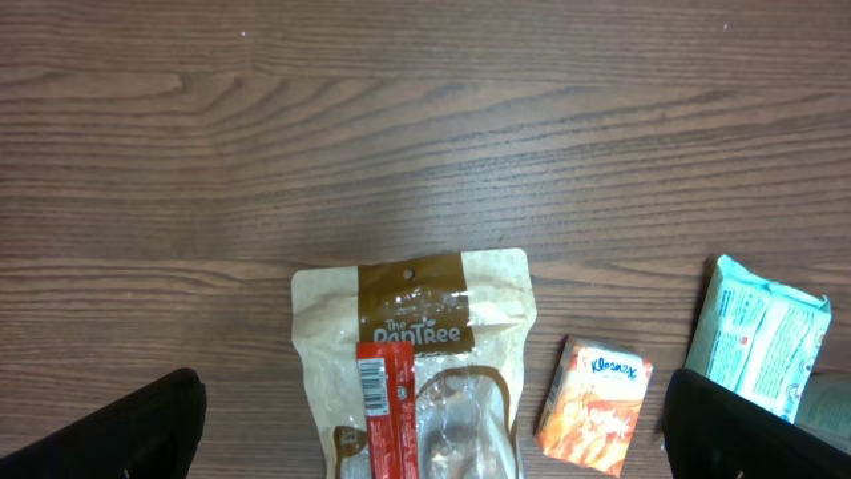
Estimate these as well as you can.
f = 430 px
Operator: How far sideways must you move the gripper to be aligned with the orange kleenex pack? Answer in a sentence.
Robot: Measured sideways from the fingers, the position of the orange kleenex pack is 9.9 centimeters right.
Operator: In this wrist-cam shot, is the red packet seen at (386, 358) on the left or the right side of the fingers? Answer in a sentence.
Robot: To grasp the red packet seen at (386, 358), the jaws have to slide left.
Operator: What's the range from the camera to the orange kleenex pack? Answer in a sentence.
Robot: The distance between the lens and the orange kleenex pack is 26.5 centimeters.
